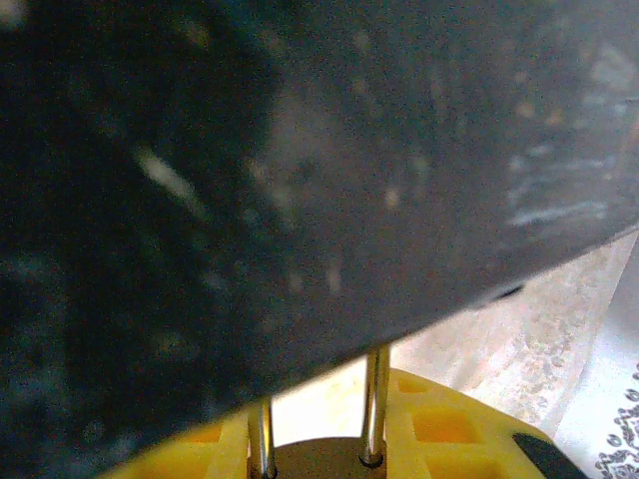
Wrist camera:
Q1. Find out if the point at (498,329) is farther than 0.2 metres from the camera
(a) Yes
(b) No
A1. a

Q2. Which is at less depth: the point at (482,422) or the point at (607,411)?
(a) the point at (607,411)
(b) the point at (482,422)
A2. b

Q3. Is distance camera to the point at (602,419) smaller than 0.28 metres?
(a) Yes
(b) No
A3. b

Q4. Compared with the point at (321,385), is the point at (455,344) closer to the camera?
(a) No
(b) Yes
A4. a

Q5. distance from the point at (607,411) to the point at (482,422)?
(a) 1.102 metres
(b) 0.571 metres
A5. b

